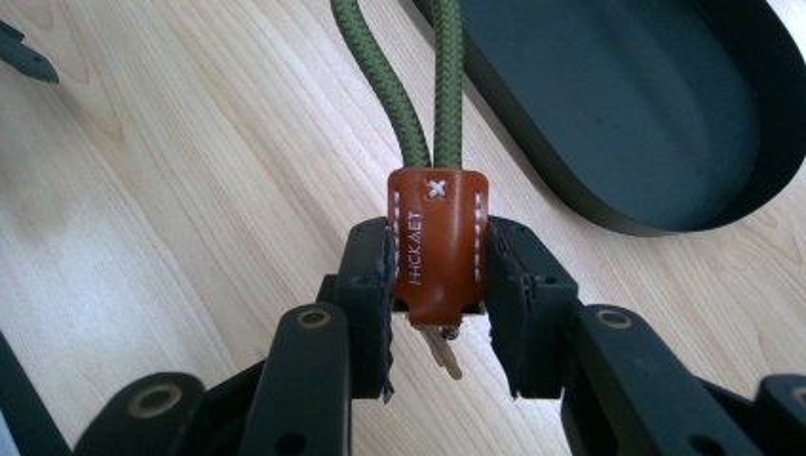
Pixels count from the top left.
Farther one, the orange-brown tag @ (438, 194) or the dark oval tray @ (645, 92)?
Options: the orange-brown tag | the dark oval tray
the dark oval tray
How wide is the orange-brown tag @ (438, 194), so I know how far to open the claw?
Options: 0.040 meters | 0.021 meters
0.021 meters
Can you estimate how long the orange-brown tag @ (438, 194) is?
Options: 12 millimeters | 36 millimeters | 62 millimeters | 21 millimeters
36 millimeters
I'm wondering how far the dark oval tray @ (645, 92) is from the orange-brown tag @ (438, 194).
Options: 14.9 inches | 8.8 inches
8.8 inches
